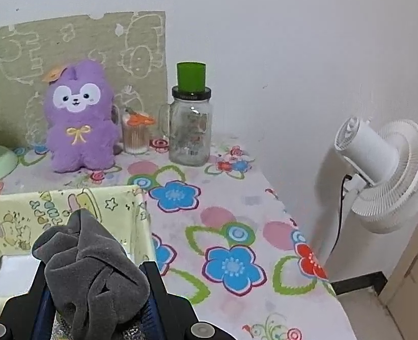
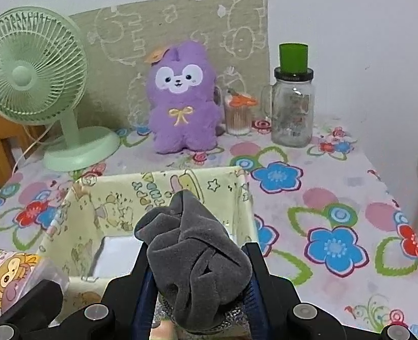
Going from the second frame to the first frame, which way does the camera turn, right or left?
Right

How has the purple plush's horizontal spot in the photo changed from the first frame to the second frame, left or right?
Right

